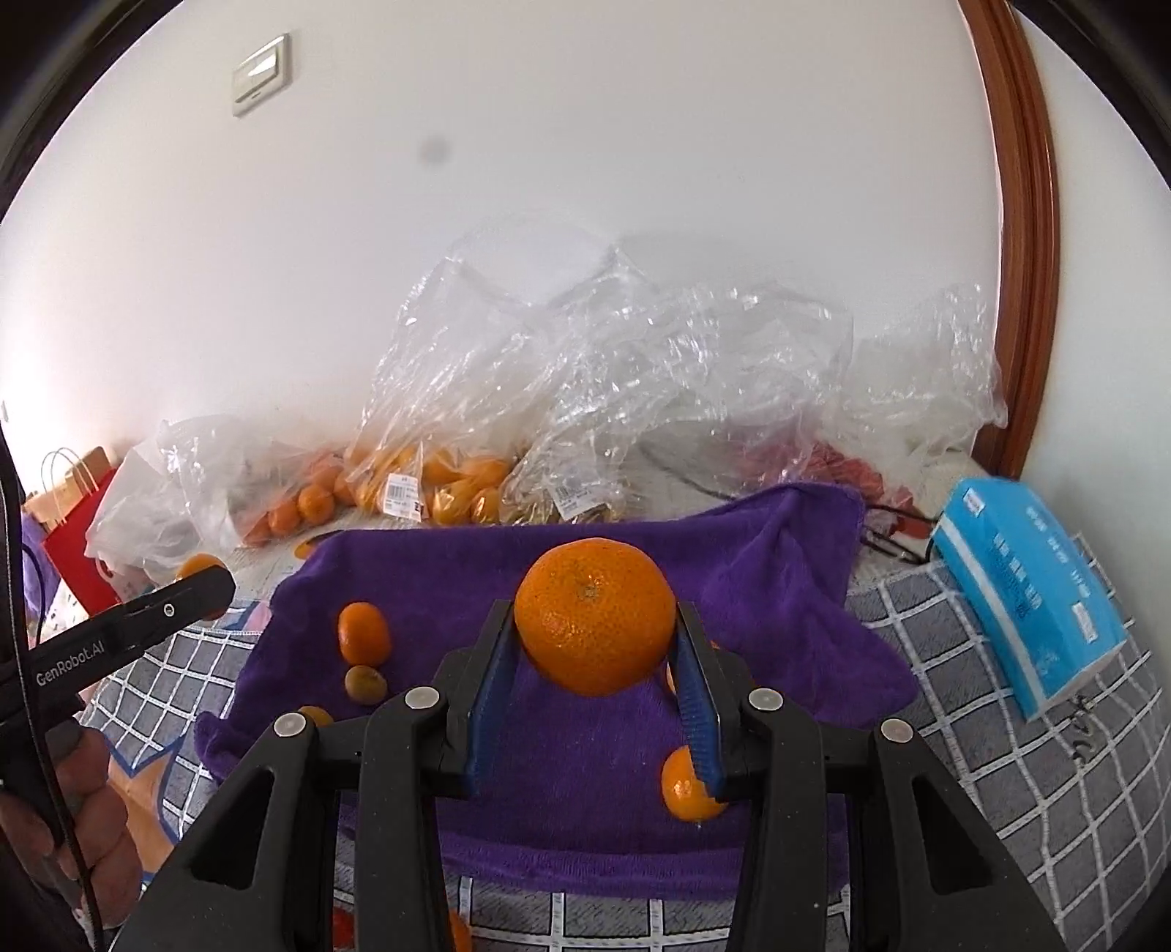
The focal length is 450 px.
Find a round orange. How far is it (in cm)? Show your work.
Pixel: (595, 606)
Edges: (525, 648), (667, 582)
Size in pixels = √((667 − 525)² + (648 − 582)²) = 157 px
Real size ≈ 3.8 cm
Distance = focal length × real size / size in pixels = 450 × 3.8 / 157 = 10.9 cm
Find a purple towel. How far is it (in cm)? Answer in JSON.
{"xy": [571, 811], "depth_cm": 17.0}
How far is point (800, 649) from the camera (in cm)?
20.4
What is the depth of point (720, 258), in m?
0.34
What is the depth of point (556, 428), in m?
0.32
